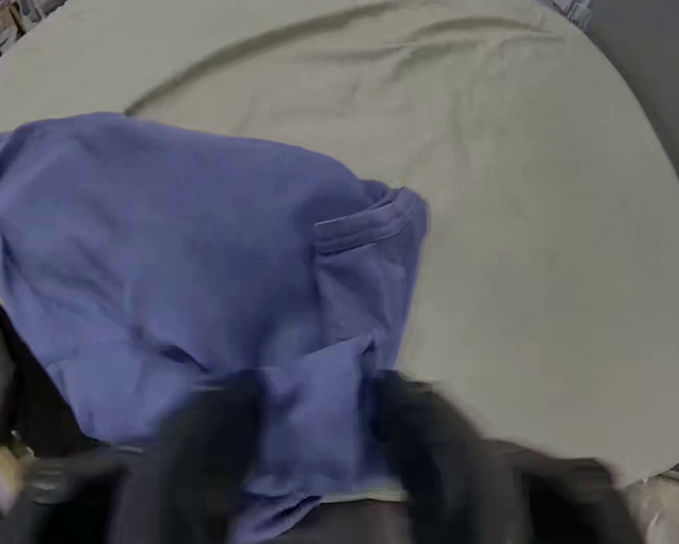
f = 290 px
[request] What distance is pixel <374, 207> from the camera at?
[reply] 176 millimeters
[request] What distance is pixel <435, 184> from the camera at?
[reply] 191 millimeters
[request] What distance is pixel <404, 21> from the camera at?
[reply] 280 millimeters
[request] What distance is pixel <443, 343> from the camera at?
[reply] 157 millimeters
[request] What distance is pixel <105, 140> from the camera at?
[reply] 170 millimeters
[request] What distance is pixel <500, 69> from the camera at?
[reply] 272 millimeters
